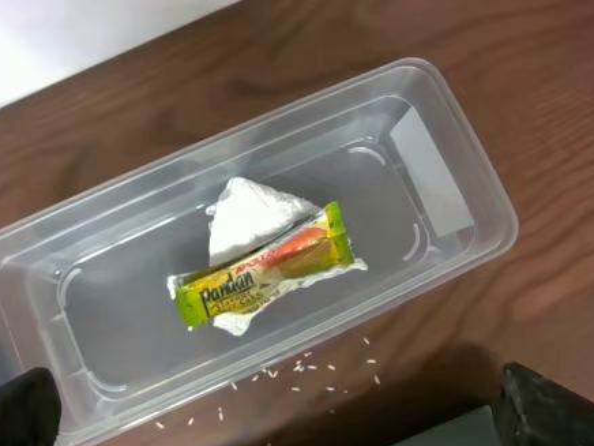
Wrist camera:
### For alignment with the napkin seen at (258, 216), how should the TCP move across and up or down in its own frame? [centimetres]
You'd move 0.8 cm left and 4.1 cm down.

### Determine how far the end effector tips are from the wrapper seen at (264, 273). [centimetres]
21.7 cm away.

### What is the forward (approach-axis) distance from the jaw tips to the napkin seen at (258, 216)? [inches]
Around 8.7 in to go.

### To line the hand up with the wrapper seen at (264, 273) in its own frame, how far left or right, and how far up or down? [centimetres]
You'd move 0.3 cm left and 7.7 cm down.

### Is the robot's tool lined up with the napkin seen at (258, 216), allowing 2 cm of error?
No.

